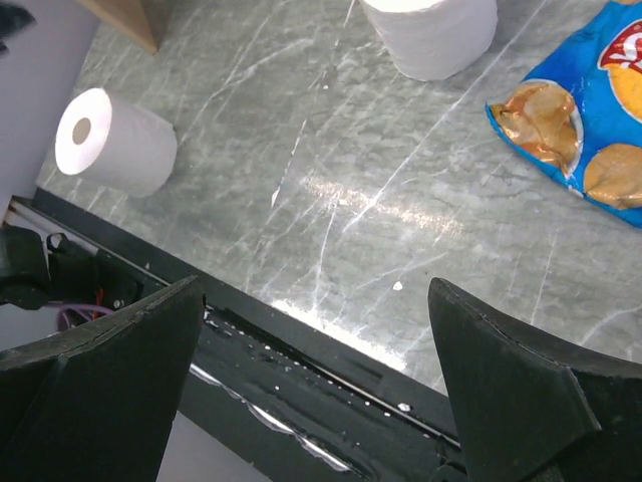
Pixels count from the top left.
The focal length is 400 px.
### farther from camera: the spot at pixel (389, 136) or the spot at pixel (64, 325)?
The more distant is the spot at pixel (64, 325).

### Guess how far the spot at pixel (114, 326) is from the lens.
The spot at pixel (114, 326) sits about 94 millimetres away.

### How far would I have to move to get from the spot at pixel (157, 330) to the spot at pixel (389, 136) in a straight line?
About 346 millimetres, straight-line.

